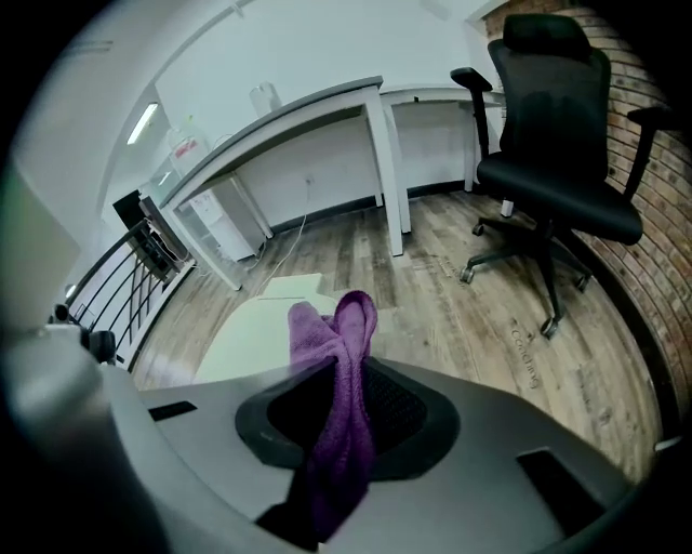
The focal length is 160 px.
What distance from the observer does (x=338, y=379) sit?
0.104 meters

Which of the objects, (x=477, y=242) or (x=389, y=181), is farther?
(x=477, y=242)

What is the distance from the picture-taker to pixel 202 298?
3.824 feet

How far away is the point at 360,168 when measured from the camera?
115.1 cm

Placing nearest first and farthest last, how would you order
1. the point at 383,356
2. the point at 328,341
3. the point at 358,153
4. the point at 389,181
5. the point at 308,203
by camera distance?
1. the point at 328,341
2. the point at 383,356
3. the point at 389,181
4. the point at 358,153
5. the point at 308,203

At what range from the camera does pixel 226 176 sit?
1.018 meters

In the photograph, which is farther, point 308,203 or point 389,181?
point 308,203

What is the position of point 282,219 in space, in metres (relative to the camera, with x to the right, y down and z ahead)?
(-0.634, -0.569, 1.465)

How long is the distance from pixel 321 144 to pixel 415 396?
1.443 meters

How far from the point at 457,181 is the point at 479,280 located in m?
1.096

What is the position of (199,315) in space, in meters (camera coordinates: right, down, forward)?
(-1.157, 0.287, 0.999)

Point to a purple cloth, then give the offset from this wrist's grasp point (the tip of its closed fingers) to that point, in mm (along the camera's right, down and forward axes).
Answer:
(337,416), offset (0, 40, -15)

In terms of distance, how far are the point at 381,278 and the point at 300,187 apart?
108.2 centimetres

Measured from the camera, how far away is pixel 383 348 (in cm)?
52.4

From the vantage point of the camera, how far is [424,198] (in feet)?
4.054

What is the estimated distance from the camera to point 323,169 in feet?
3.808

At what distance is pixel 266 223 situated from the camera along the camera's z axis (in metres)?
1.479

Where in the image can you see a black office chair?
[562,130]

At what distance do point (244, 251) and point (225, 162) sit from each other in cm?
98.5
